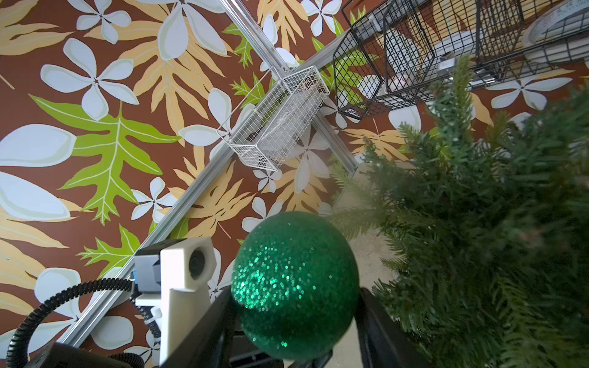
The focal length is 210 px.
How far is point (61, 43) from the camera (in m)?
0.400
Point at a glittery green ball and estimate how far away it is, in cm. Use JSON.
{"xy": [295, 285], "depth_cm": 7.8}
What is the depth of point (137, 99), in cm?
46.9
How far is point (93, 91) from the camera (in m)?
0.428
